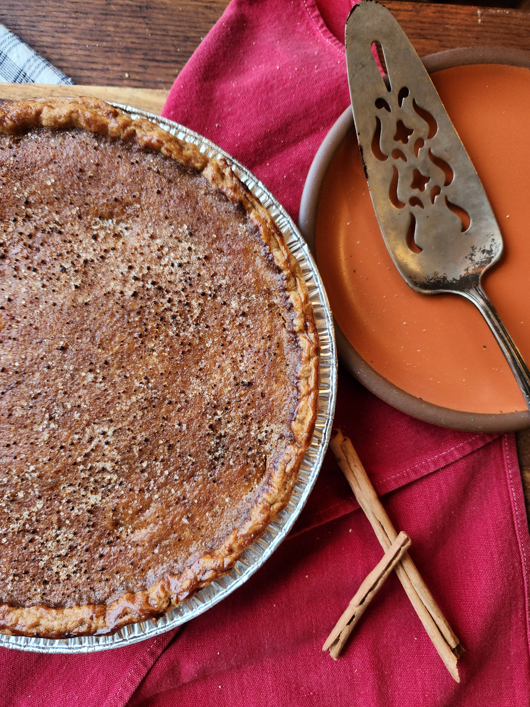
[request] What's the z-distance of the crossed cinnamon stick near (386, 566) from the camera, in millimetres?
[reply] 240 mm
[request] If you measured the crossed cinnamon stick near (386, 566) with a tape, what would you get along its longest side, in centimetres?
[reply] 12.5 cm
